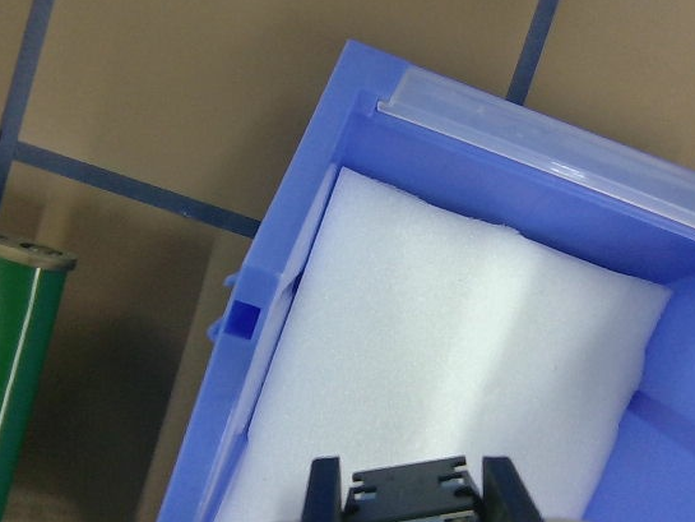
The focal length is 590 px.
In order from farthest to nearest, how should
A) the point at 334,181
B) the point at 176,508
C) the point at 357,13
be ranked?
the point at 357,13, the point at 334,181, the point at 176,508

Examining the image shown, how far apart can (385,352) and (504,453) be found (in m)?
0.079

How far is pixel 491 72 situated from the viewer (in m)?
0.303

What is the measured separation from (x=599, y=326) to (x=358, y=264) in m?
0.121

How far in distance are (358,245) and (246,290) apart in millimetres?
113

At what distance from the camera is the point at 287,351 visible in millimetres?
282

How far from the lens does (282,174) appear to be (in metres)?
0.305

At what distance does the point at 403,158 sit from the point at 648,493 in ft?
0.600

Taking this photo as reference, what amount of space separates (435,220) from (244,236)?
3.91 inches

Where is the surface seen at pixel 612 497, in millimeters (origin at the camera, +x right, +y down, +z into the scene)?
(127, 113, 278)

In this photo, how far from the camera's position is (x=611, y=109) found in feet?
0.999

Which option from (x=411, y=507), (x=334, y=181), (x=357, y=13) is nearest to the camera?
(x=411, y=507)

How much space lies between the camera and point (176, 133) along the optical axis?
30.3 centimetres

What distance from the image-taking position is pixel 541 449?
0.289m

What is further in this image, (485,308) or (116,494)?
(116,494)

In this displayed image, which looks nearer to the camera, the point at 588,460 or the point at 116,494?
the point at 588,460

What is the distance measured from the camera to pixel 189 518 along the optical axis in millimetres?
176

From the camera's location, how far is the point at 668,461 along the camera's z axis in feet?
0.819

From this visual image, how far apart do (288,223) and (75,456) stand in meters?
0.215

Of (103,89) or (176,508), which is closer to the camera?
(176,508)

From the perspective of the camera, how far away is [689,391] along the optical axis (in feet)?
0.825

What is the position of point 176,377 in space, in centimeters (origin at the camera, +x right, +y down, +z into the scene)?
(-9.0, 6.1, 31.3)

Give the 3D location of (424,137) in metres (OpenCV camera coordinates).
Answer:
(0.031, -0.050, 0.241)
